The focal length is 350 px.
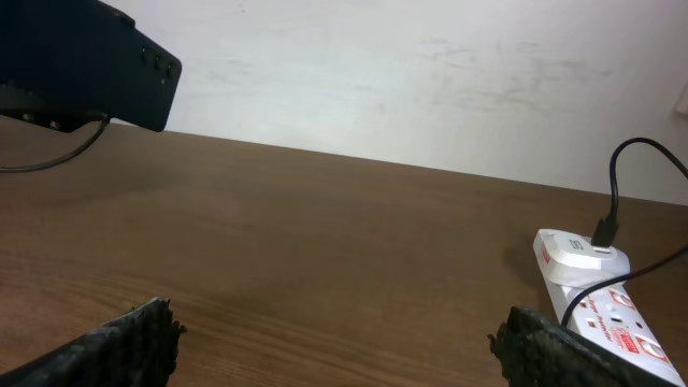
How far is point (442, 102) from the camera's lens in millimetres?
562

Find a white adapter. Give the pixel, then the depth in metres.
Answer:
(582, 249), 0.324 metres

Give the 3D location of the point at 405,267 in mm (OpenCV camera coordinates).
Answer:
(70, 81, 379)

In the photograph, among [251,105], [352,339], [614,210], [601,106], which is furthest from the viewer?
[251,105]

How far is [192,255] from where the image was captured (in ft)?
1.240

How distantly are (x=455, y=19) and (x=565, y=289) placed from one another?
390mm

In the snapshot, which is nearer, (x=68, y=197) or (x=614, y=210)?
(x=614, y=210)

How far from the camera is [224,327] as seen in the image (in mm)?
298

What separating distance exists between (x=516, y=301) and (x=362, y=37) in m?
0.429

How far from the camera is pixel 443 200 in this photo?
51.4 cm

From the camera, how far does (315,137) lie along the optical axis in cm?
64.5

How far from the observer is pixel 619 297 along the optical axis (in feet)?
1.036

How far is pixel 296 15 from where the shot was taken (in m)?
0.554

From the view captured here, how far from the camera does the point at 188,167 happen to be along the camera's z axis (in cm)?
57.0

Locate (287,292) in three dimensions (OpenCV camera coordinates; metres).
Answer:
(-0.052, 0.097, 0.337)

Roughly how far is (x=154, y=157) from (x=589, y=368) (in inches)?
25.80

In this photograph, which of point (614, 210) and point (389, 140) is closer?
point (614, 210)

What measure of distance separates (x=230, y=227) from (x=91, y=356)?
374 mm
